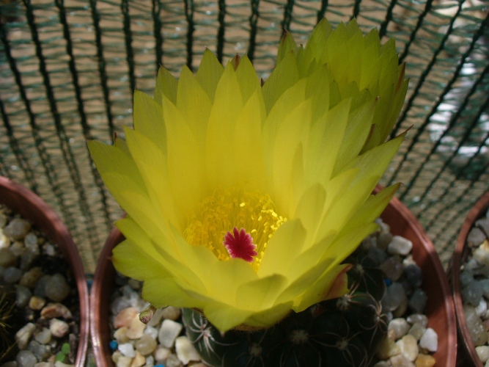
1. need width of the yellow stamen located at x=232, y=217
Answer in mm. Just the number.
21
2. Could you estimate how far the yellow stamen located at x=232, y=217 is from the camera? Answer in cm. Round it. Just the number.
18
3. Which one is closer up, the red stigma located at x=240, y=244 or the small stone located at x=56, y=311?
red stigma
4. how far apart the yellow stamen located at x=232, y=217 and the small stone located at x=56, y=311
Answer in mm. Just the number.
55
